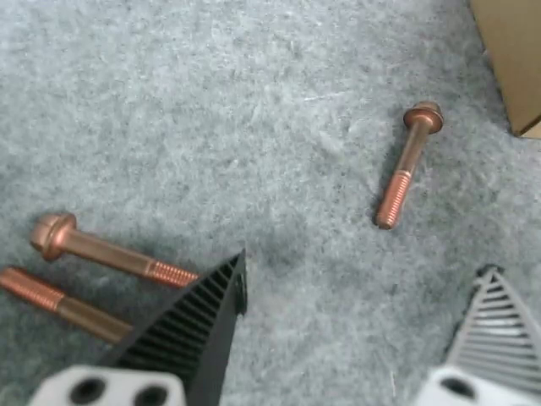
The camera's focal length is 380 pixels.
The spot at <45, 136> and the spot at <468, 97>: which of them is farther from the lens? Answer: the spot at <468, 97>
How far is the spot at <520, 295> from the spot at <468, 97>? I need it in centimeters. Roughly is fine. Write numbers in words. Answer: twelve centimetres
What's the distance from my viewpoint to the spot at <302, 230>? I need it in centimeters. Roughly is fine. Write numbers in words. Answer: eighteen centimetres
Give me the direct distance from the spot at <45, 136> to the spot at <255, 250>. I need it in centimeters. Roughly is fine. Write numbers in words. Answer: eleven centimetres
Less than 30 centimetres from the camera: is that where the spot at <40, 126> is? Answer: yes
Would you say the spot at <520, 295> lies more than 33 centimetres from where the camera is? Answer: no
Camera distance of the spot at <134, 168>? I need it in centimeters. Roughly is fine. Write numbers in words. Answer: eighteen centimetres
